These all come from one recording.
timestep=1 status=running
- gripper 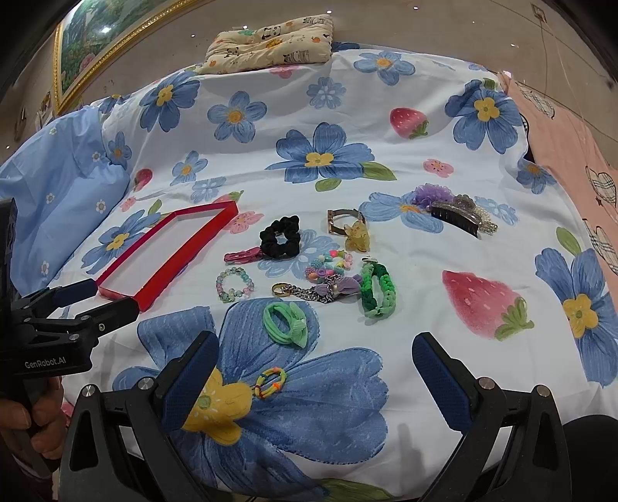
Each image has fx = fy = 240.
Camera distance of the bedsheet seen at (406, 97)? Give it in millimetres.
519
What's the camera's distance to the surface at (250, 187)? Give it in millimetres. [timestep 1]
534
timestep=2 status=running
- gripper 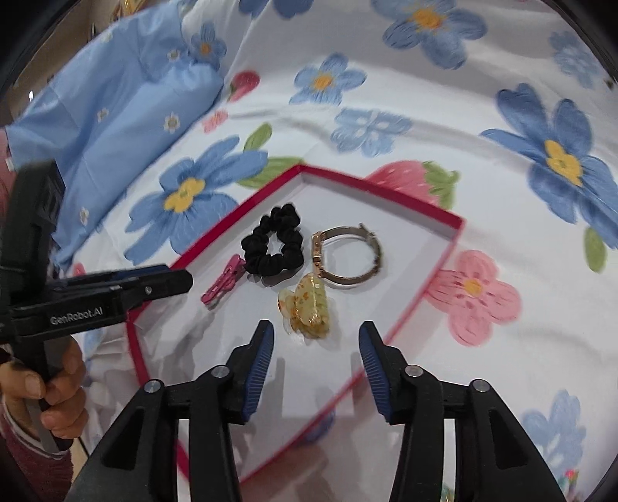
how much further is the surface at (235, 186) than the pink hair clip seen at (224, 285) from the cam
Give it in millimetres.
86
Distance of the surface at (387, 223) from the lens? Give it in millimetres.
215
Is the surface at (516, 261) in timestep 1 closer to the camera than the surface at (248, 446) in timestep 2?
no
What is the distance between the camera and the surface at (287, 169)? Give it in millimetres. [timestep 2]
278
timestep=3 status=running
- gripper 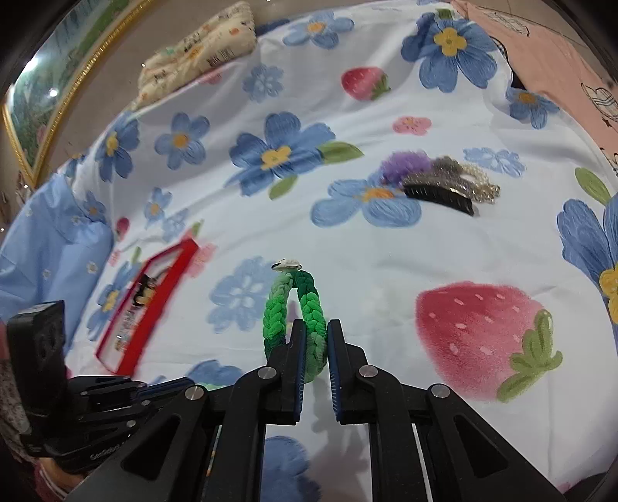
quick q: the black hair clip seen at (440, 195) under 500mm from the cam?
yes
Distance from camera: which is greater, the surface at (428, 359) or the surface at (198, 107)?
surface at (198, 107)
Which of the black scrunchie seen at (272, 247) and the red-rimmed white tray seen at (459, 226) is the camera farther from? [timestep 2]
black scrunchie
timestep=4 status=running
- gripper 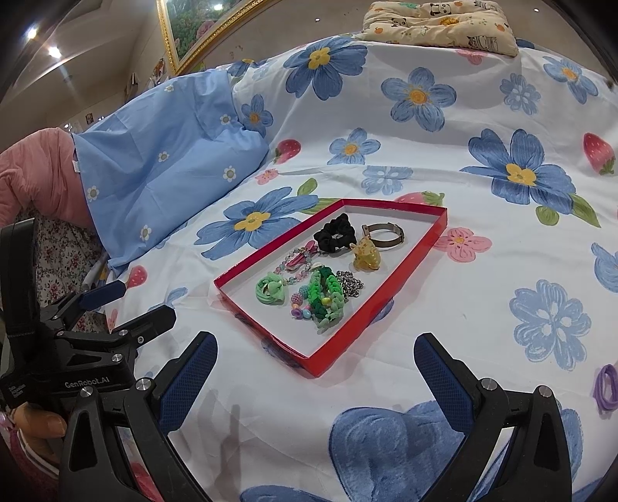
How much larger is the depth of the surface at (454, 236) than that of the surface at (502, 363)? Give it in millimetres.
149
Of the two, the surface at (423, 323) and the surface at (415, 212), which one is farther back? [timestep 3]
surface at (415, 212)
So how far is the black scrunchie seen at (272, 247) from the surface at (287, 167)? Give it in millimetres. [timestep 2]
136
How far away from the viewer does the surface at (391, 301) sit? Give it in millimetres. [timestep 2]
172
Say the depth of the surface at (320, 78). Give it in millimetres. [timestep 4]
509
